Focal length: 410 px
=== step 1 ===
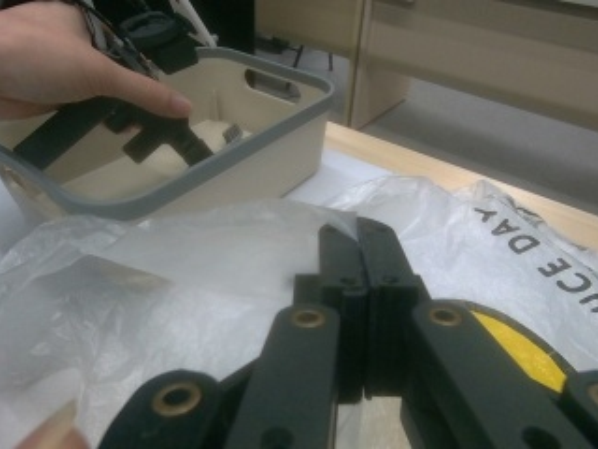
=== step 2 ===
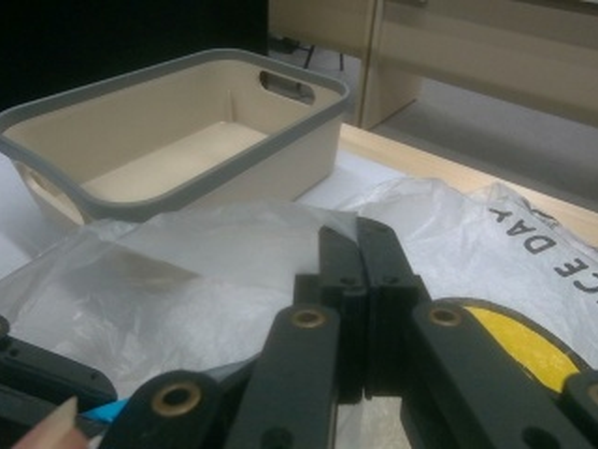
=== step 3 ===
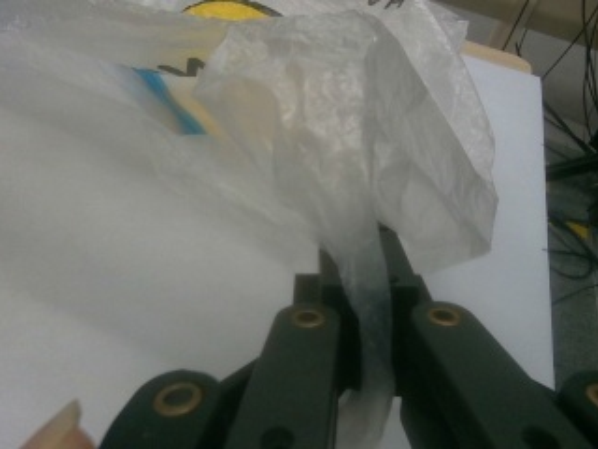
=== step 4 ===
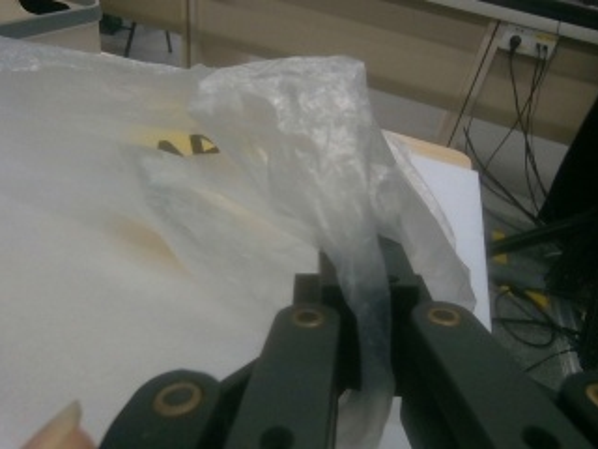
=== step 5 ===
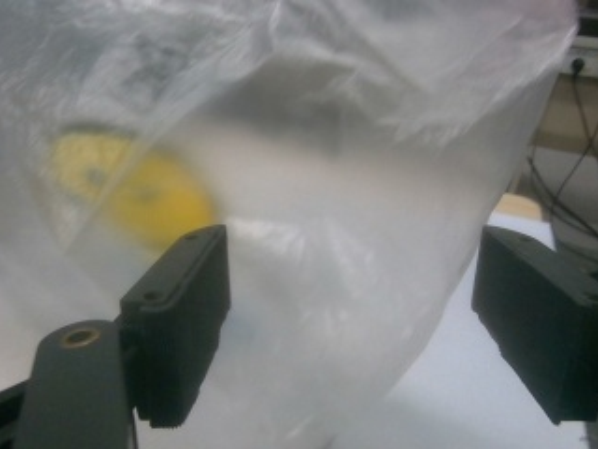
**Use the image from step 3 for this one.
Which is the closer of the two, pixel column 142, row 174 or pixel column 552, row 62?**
Pixel column 142, row 174 is closer.

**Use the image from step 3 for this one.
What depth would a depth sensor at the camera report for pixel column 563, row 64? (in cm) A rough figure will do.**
Estimated at 146 cm.

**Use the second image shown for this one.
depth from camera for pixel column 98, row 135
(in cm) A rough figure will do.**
41 cm from the camera.

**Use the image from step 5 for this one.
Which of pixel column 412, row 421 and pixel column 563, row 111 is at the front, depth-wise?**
That would be pixel column 412, row 421.

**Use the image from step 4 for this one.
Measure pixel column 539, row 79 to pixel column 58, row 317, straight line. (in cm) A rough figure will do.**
Roughly 164 cm in a straight line.

